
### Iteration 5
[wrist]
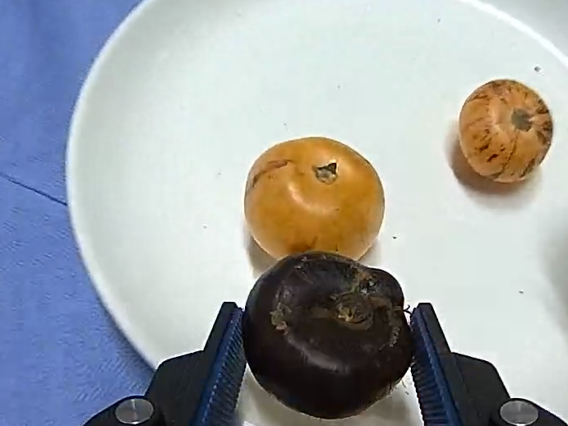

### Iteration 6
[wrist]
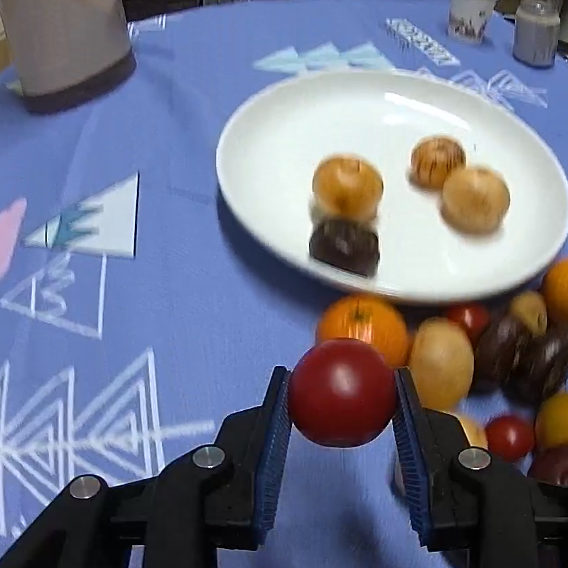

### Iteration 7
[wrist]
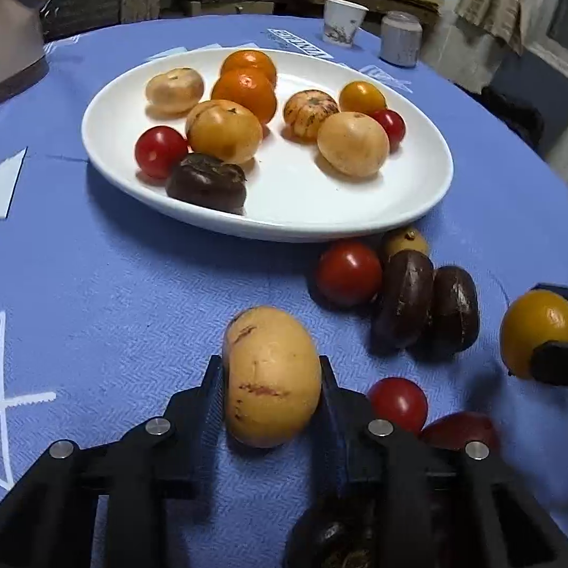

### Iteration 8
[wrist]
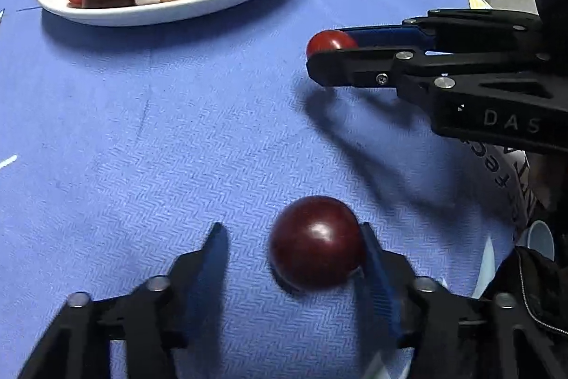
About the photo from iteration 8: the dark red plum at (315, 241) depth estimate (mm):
101
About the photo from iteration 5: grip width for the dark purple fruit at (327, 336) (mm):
37
